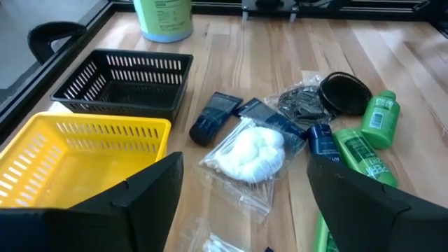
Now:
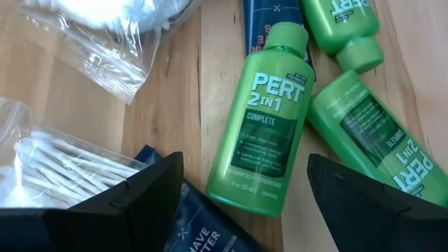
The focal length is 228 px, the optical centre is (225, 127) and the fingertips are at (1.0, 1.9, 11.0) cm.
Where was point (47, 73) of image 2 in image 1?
[209, 201]
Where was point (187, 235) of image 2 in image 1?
out of view
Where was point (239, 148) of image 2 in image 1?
out of view
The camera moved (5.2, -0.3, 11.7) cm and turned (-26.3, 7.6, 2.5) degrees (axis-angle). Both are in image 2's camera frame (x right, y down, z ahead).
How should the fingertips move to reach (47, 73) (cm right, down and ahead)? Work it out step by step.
In image 1: (209, 201)
Lens distortion: small
With the camera's turn undone = (209, 201) rotated by (26.3, -7.6, -2.5) degrees = (180, 95)
Disparity in x = 180 - 47 = 133 px
Pixels from centre = 180 - 225 = -45 px
Depth = (focal length * move right - pixels from centre * move ahead) / disparity = (228 * 5.2 - (-45) * 11.7) / 133 = (1185.6 - (-526.5)) / 133 = 1712.1 / 133 = 12.9 cm
Right of the camera = (x - centre x) * depth / focal length = (47 - 225) * 12.9 / 228 = -10.1 cm
Down from the camera = (y - centre y) * depth / focal length = (73 - 127) * 12.9 / 228 = -3.1 cm
Offset = (right, down, depth) - fingertips = (-10.1, -3.1, 12.9) - (1.0, 1.9, 11.0) = (-11.1, -5.0, 1.9) cm
Is that point where the fingertips would close? no
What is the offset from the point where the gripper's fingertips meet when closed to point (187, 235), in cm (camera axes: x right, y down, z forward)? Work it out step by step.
In image 1: out of view, so can't triangulate
Depth ≈ 10.0 cm
Right of the camera = (x - centre x) * depth / focal length = (187 - 225) * 10.0 / 228 = -1.7 cm
Down from the camera = (y - centre y) * depth / focal length = (235 - 127) * 10.0 / 228 = 4.7 cm
Offset = (right, down, depth) - fingertips = (-1.7, 4.7, 10.0) - (1.0, 1.9, 11.0) = (-2.7, 2.8, -1.0) cm
Is that point where the fingertips would close? no
